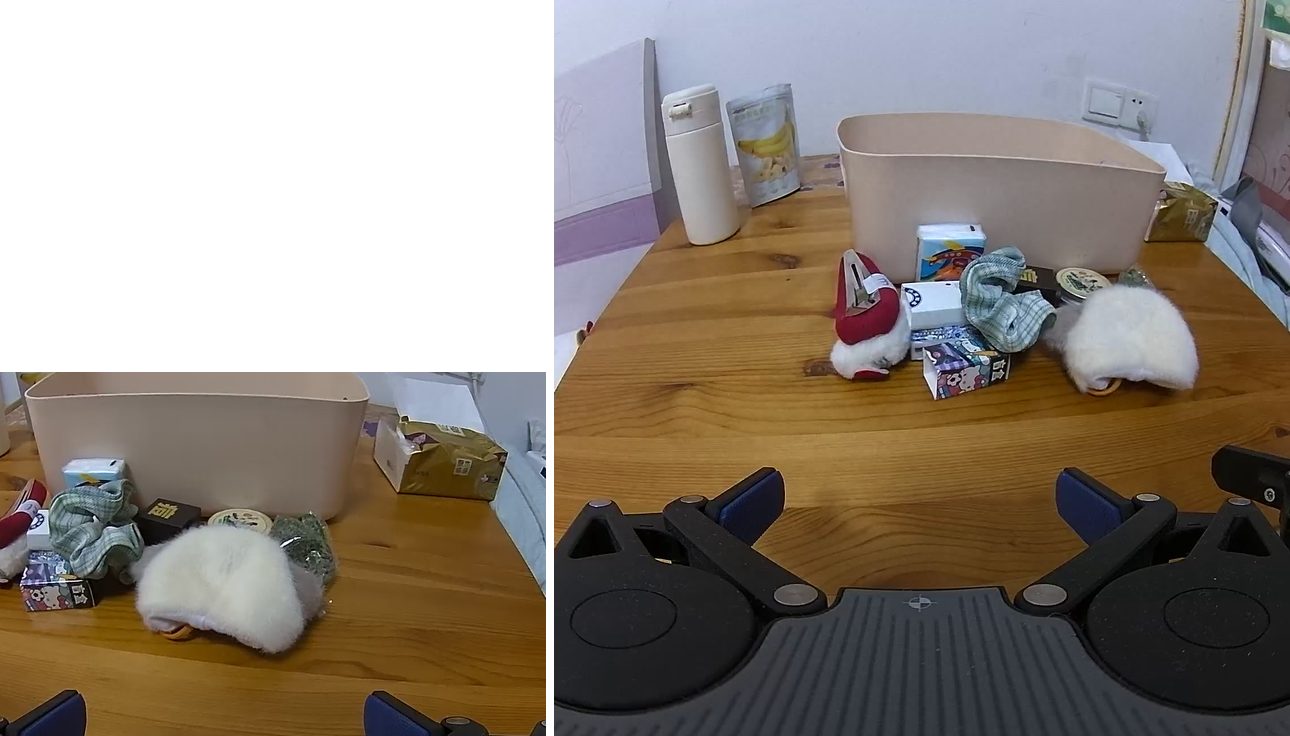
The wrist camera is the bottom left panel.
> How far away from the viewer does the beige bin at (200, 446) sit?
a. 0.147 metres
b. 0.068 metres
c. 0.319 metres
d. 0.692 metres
c
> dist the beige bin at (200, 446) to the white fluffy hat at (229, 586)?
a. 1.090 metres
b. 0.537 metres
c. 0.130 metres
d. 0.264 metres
c
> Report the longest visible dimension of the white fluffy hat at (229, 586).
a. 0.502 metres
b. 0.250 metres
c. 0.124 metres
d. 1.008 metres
c
